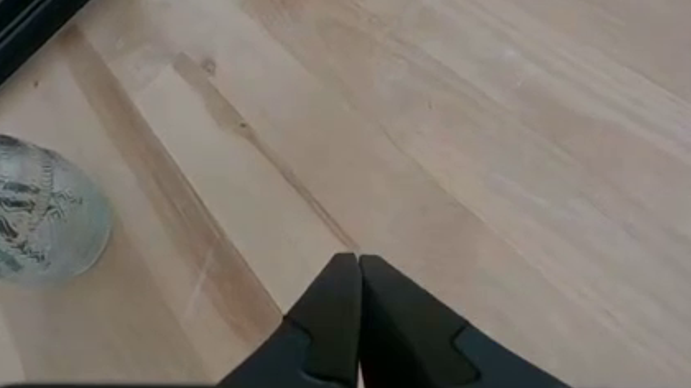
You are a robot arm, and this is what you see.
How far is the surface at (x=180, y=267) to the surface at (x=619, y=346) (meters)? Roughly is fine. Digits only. 0.20
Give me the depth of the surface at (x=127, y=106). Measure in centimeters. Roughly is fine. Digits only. 34
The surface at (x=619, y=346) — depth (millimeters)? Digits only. 201
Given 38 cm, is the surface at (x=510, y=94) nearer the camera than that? yep
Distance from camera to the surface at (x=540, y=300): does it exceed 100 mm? yep
